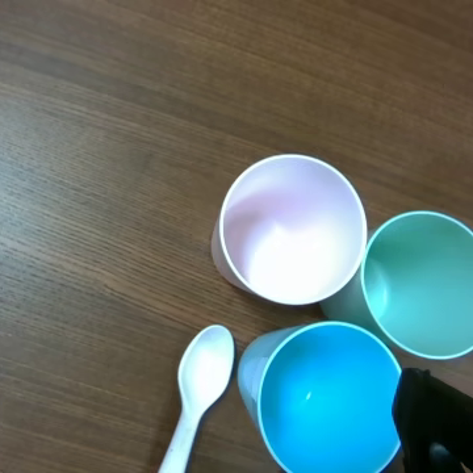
Q1. Gripper pointing at the pink cup @ (289, 235) with under 40 mm of offset from its axis?
A: Yes B: No
A1. B

Q2. How far do I need to slide sideways to line up with the green cup @ (418, 296)?
A: 143 mm right B: 143 mm left
A2. A

Q3. How far ahead along the tool axis is the pink cup @ (289, 235) from the TCP?
A: 372 mm B: 96 mm C: 189 mm
A3. C

Q4. From the fingertips, how far forward (along the gripper axis) is the green cup @ (418, 296)?
A: 439 mm B: 309 mm C: 154 mm D: 218 mm
A4. C

